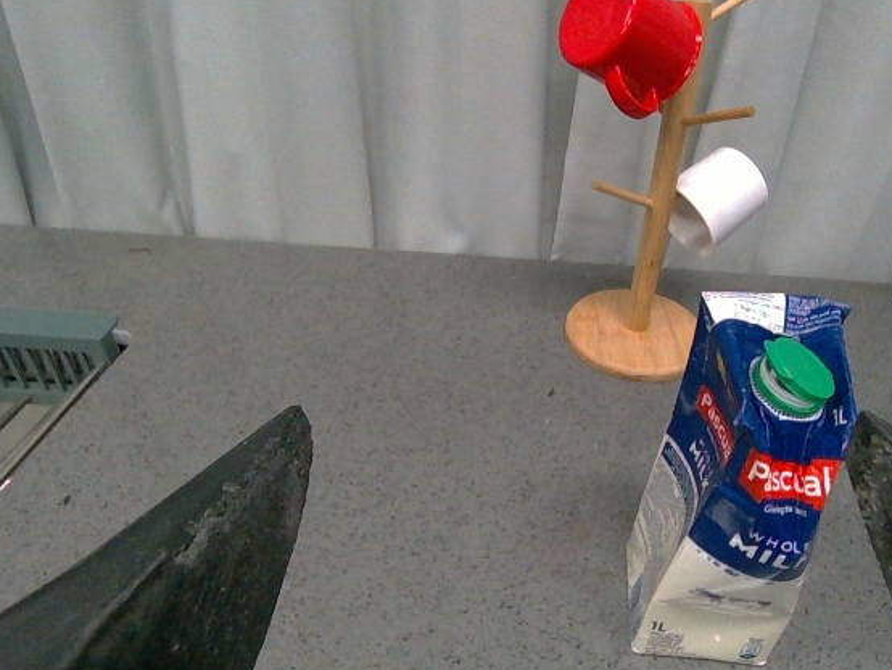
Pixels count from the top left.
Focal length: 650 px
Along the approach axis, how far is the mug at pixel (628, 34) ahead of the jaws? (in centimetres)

34.6 cm.

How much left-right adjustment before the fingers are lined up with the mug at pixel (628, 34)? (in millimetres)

Right: 60 mm.

